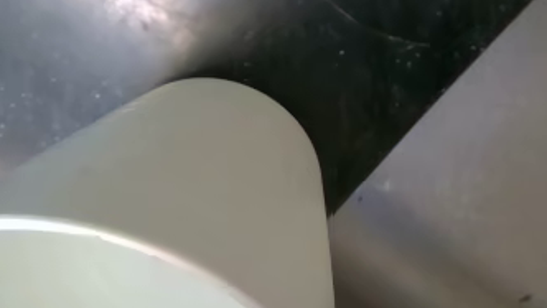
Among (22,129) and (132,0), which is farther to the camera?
(22,129)

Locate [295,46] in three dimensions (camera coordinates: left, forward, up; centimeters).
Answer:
(-0.6, 13.9, 2.7)

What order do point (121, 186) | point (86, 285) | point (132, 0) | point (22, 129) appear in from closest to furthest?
point (121, 186) → point (86, 285) → point (132, 0) → point (22, 129)

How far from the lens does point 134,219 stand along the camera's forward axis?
6.2 centimetres

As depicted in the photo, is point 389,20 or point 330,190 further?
point 330,190

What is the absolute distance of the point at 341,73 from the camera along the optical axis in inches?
5.52

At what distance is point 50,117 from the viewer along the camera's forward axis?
0.520 ft

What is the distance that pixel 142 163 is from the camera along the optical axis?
0.261 feet

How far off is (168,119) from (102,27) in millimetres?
54

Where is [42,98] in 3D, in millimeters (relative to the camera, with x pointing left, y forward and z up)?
(63, 156, 15)

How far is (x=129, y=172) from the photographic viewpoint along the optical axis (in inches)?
2.98

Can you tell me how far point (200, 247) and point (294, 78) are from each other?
0.286 feet

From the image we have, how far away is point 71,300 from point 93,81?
6.2cm

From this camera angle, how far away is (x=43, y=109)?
0.517 ft

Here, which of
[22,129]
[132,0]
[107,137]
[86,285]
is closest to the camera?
[107,137]

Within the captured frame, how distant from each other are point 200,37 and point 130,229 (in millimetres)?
90

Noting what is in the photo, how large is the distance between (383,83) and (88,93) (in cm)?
8.0

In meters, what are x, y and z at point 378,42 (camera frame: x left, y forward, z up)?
(-0.027, 0.135, 0.028)

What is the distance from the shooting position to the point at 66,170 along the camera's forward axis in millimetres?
76

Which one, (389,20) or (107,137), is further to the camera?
(389,20)

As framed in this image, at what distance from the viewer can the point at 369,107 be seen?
14.4 cm

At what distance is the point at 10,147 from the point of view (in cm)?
16.4
